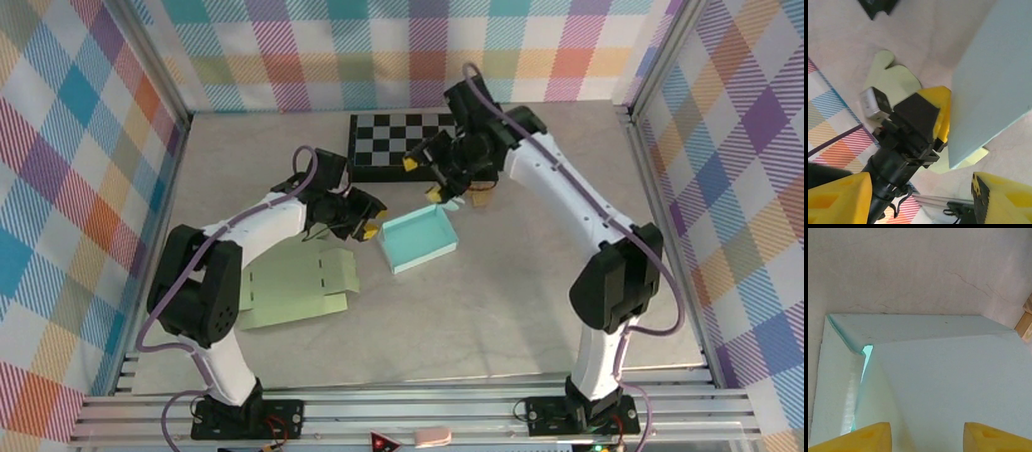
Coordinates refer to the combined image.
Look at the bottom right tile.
Advance the TCP 0.02 meters along its approach direction: would it remain short of the box at x=977, y=380?
Yes.

is the box at x=977, y=380 more right than the gripper fingers
Yes.

